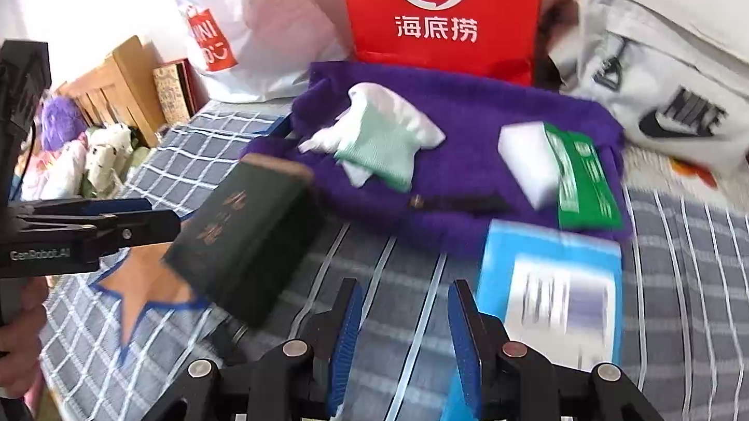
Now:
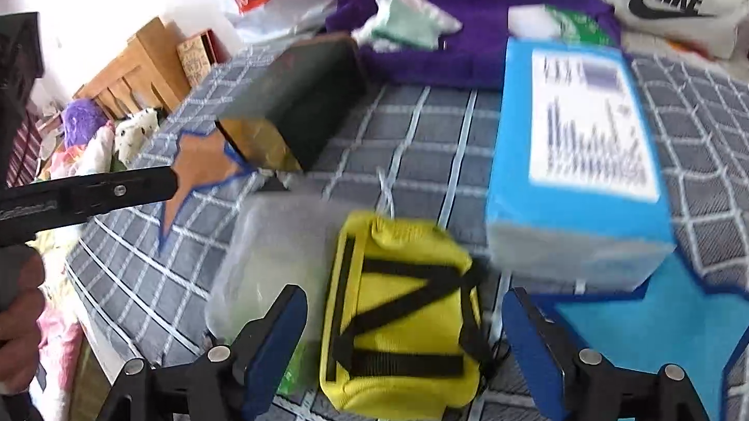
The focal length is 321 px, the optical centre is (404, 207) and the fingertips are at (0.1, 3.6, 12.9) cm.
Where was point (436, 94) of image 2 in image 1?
[400, 256]
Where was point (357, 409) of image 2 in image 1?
out of view
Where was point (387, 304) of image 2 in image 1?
out of view
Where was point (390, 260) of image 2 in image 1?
out of view
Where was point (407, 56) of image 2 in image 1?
[373, 205]
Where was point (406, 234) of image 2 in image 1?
out of view
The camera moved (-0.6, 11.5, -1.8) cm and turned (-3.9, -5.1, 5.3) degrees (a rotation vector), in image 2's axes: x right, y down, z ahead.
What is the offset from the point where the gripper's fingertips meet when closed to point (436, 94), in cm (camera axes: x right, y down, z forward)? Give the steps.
Match in image 1: (400, 256)
Lens distortion: small
Without the rotation = (400, 256) rotated by (3.9, 5.1, -5.3) degrees = (432, 233)
Shift in y = 233 − 94 = 139 px
Pixels from centre = 233 − 207 = 26 px
Depth = (focal length × move down − pixels from centre × move ahead) / shift = (321 × 11.5 − 26 × (-1.8)) / 139 = (3691.5 − (-46.8)) / 139 = 3738.3 / 139 = 26.9 cm
Right of the camera ≈ 2.8 cm
Down from the camera ≈ -9.9 cm
Offset = (right, down, depth) − fingertips = (2.8, -9.9, 26.9) − (0.1, 3.6, 12.9) = (2.7, -13.5, 14.0) cm
Would closing now pinch that exact spot? no
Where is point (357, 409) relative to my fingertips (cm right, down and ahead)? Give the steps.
Match in image 1: out of view, so can't triangulate
Depth ≈ 11.9 cm
Right of the camera ≈ -2.1 cm
Down from the camera ≈ 8.9 cm
Offset = (right, down, depth) − fingertips = (-2.1, 8.9, 11.9) − (0.1, 3.6, 12.9) = (-2.2, 5.3, -1.0) cm
Would closing now pinch that exact spot? no
